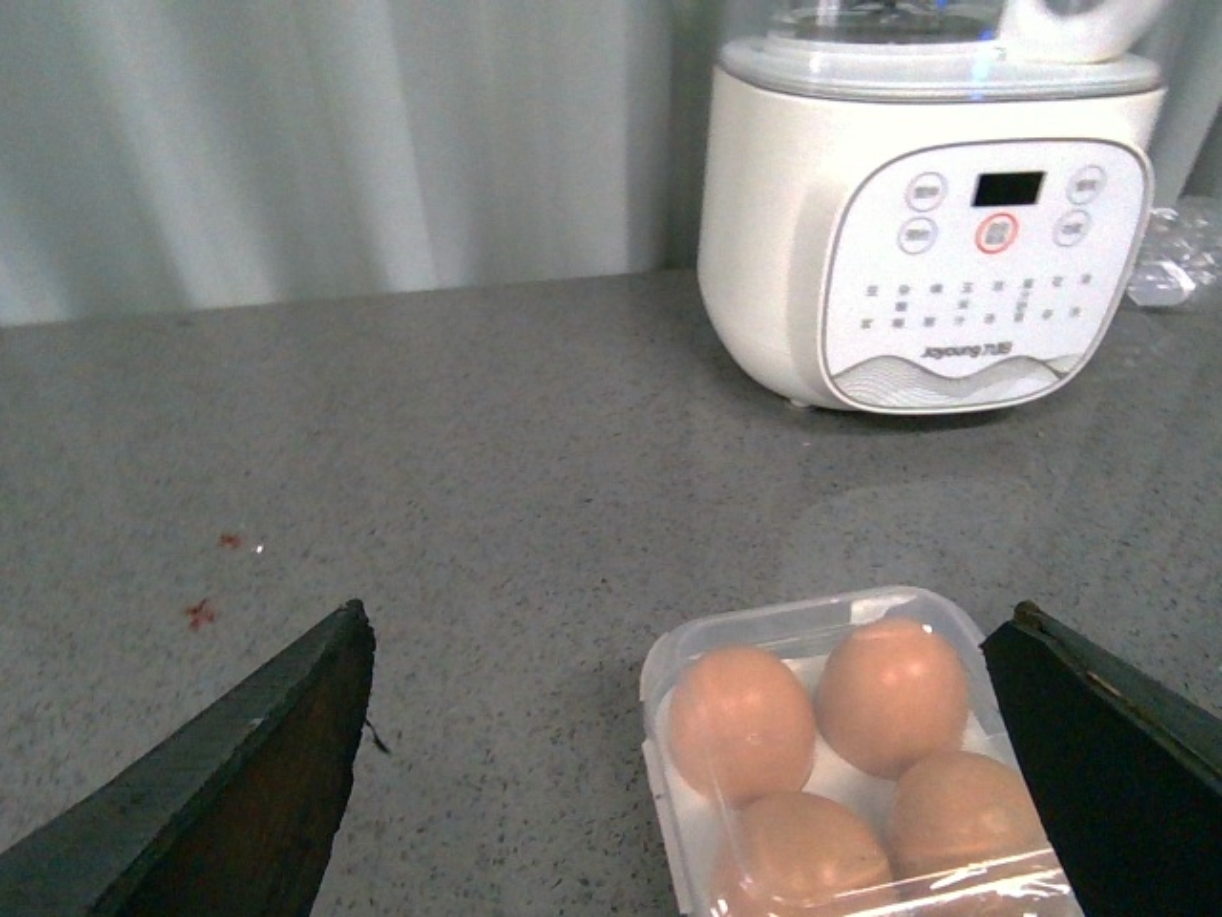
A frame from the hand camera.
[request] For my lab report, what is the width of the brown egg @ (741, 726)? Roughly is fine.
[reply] About 4 cm.
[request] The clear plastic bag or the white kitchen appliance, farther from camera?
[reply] The clear plastic bag.
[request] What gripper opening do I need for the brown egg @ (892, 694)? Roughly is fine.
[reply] About 4 cm.
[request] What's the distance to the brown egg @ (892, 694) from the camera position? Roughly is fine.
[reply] About 20 cm.
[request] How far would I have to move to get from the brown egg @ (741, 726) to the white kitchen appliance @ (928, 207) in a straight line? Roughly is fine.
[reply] About 26 cm.
